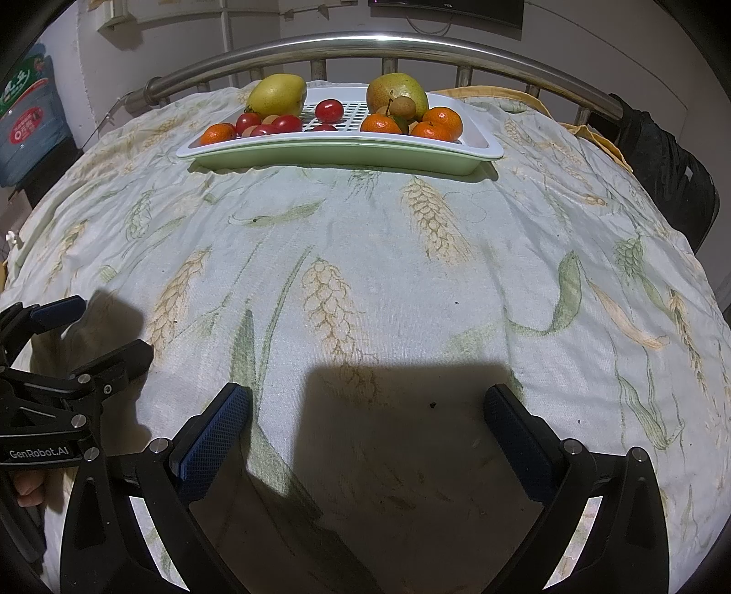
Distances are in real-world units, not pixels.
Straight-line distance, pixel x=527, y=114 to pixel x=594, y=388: 480 millimeters.
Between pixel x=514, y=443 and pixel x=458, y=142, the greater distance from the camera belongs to pixel x=458, y=142.
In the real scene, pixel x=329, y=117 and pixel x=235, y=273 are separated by 236 millimeters, point to point.
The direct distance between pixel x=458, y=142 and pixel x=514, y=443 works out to 289 millimeters.
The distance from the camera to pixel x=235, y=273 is 143 millimeters.
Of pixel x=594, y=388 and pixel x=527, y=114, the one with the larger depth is pixel x=527, y=114.
